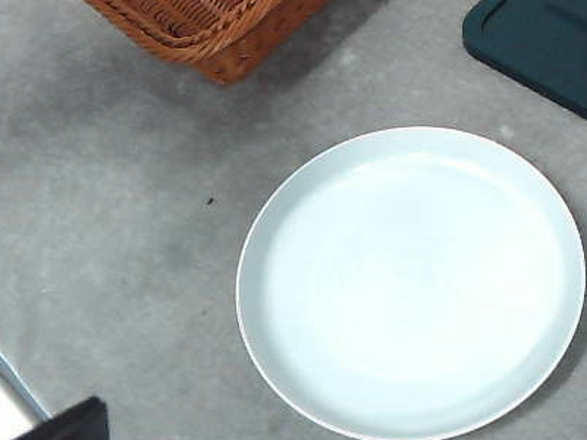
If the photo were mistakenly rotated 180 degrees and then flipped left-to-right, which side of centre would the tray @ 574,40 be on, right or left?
Right.

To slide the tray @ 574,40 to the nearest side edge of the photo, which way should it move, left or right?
Right.

